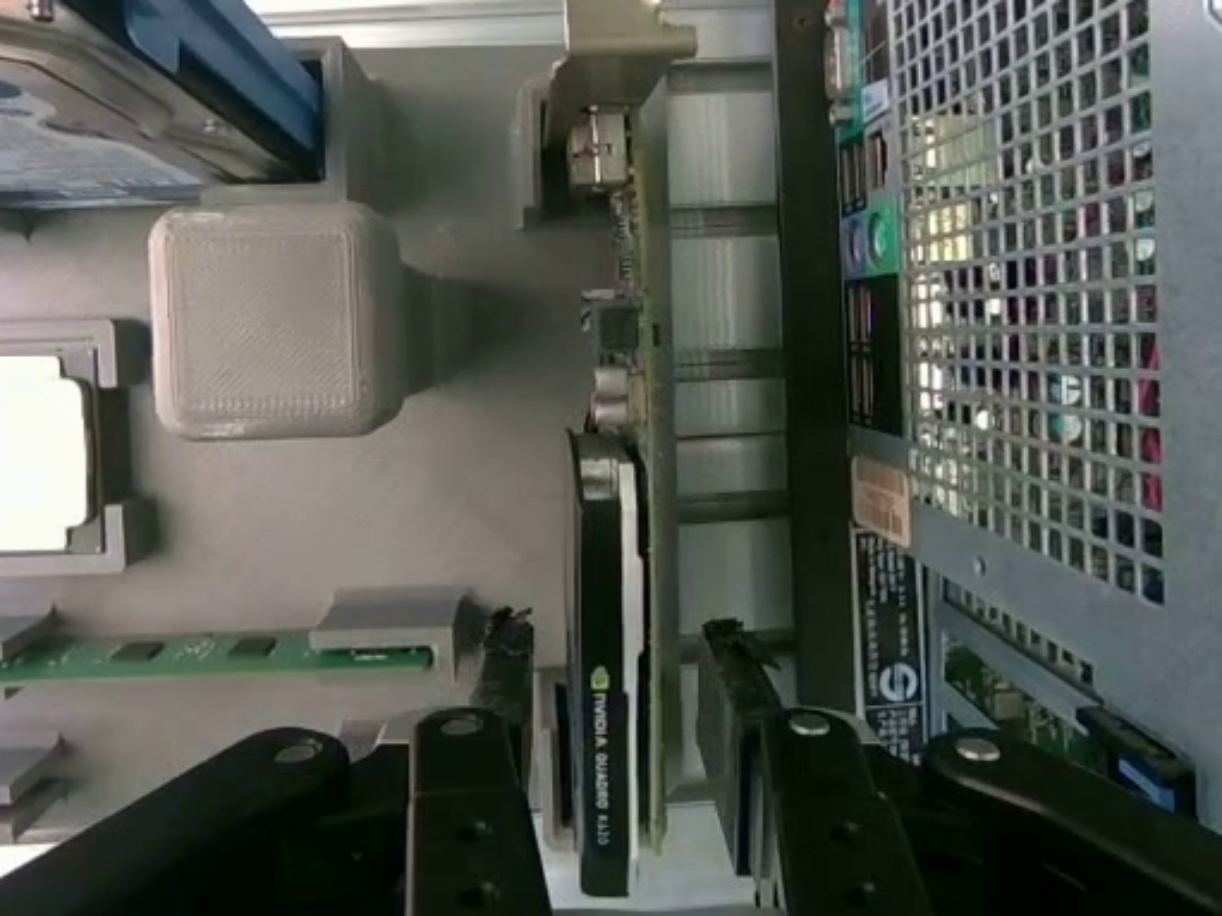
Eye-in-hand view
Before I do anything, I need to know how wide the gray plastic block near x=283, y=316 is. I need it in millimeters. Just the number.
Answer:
30
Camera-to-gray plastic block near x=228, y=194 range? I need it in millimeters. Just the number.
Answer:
210
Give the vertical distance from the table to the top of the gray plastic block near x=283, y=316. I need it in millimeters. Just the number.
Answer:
144
